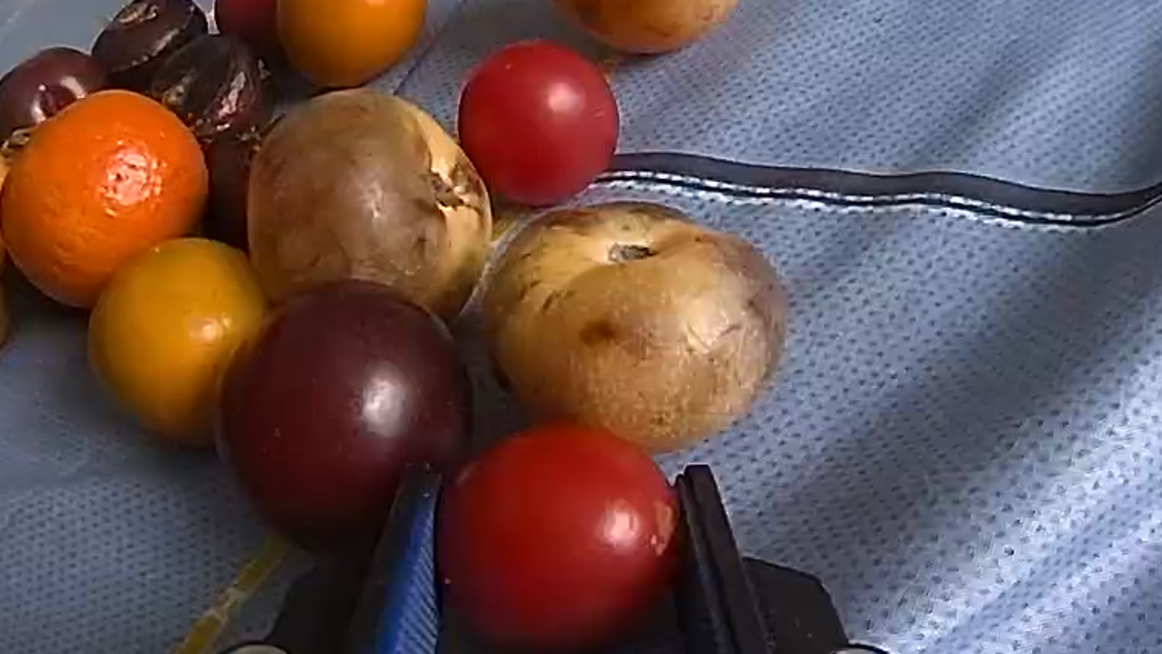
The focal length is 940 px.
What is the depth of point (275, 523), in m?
0.124
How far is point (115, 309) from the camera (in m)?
0.151
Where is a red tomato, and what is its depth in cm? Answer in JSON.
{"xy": [551, 527], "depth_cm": 10.5}
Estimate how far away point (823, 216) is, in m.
0.165
